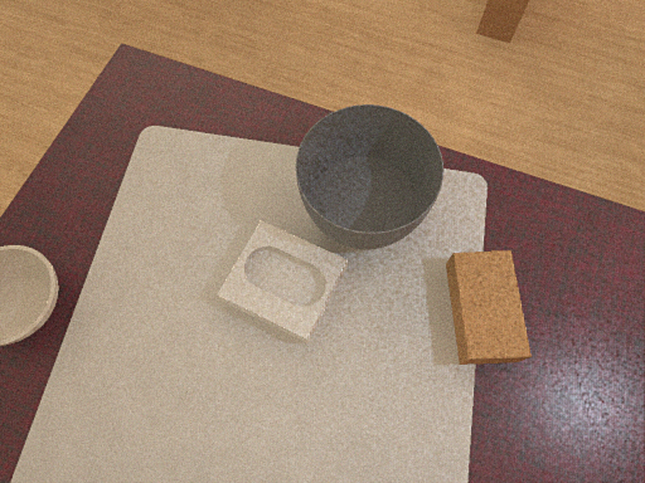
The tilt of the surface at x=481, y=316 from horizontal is 0°.
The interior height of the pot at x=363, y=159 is 7 centimetres.
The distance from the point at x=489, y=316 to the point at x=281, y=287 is 20 centimetres.
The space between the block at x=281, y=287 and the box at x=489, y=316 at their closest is 10 centimetres.
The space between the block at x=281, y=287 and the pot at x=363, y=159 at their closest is 1 centimetre.
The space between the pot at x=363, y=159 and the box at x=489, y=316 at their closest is 4 centimetres.
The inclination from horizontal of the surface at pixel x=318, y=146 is 82°.
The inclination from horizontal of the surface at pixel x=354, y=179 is 0°.
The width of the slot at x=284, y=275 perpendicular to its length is 4 centimetres.
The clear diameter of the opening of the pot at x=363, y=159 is 13 centimetres.
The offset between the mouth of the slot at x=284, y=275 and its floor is 1 centimetre.
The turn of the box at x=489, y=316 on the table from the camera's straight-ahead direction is 1°.
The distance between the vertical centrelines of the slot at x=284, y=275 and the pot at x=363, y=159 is 12 centimetres.
